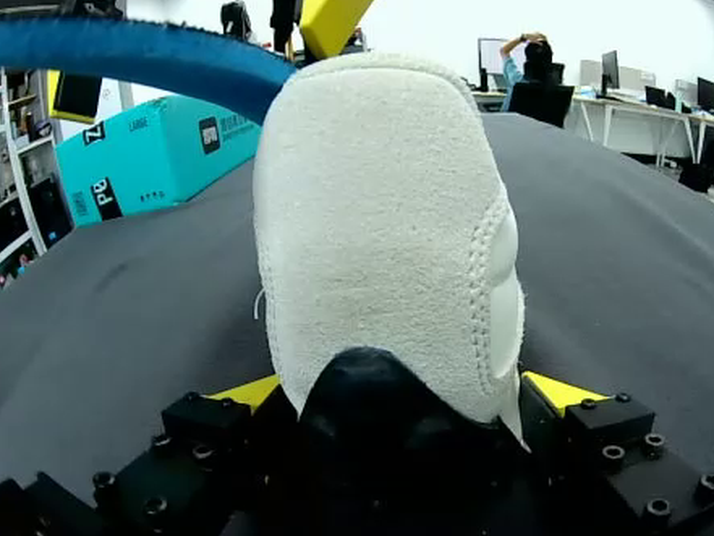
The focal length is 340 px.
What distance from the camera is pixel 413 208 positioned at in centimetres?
6.3

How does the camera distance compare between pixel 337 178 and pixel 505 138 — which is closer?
pixel 337 178

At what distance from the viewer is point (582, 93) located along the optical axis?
2246 mm

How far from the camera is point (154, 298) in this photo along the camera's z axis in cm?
23.0

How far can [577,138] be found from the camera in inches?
21.07

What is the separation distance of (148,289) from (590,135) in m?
3.532

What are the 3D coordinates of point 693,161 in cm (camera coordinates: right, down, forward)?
(365.9, -115.5, 223.9)

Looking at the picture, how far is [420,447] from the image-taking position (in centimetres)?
6.9

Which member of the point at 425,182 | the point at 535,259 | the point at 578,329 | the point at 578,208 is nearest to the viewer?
the point at 425,182

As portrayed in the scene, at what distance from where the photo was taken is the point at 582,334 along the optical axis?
139 millimetres

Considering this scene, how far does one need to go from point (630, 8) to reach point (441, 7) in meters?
2.230

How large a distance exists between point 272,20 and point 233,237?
2082 mm

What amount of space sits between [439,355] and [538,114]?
232.9 cm

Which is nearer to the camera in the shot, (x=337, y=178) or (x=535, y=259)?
(x=337, y=178)

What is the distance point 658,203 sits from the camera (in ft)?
0.815

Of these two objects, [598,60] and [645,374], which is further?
[598,60]

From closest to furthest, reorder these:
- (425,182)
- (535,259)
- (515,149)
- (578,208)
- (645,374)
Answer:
(425,182)
(645,374)
(535,259)
(578,208)
(515,149)

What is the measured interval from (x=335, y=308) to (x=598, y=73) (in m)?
3.826

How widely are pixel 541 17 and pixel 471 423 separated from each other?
12.151ft

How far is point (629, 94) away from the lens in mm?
2254

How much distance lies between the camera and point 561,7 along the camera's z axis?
2176 mm

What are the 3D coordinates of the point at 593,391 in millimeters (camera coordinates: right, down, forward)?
(95, 54, 110)

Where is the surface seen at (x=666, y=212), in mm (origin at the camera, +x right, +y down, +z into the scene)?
(297, -50, 228)
